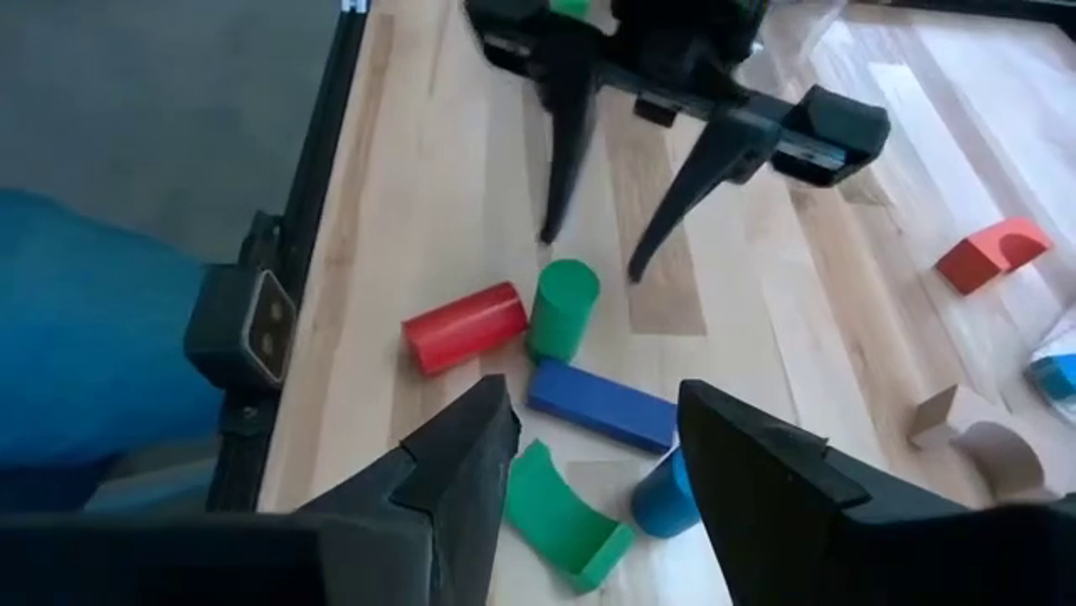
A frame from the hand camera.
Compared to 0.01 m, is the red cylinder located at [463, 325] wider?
Yes
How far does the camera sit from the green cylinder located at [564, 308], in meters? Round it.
The depth is 0.25 m.
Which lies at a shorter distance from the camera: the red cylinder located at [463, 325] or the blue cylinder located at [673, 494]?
That's the blue cylinder.
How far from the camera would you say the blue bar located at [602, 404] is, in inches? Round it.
The blue bar located at [602, 404] sits about 11 in away.
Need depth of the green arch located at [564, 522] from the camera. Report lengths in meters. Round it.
It's about 0.25 m away.
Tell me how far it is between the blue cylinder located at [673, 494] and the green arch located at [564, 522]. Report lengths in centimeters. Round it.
approx 6 cm
